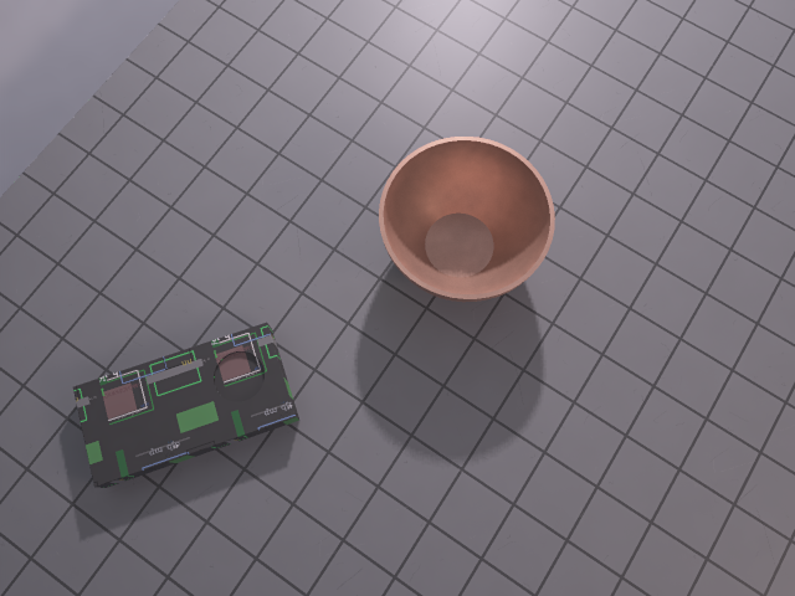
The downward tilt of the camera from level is 74 degrees.
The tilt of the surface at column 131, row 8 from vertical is 0 degrees.
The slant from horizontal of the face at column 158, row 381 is 0 degrees.
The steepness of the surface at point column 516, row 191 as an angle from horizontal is 63 degrees.
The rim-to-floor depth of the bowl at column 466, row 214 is 6.6 cm.
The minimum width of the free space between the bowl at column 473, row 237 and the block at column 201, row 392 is 11.6 cm.
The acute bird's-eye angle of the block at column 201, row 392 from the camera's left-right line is 19 degrees.
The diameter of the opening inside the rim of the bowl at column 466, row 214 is 13.1 cm.
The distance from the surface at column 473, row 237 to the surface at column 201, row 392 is 26.3 cm.
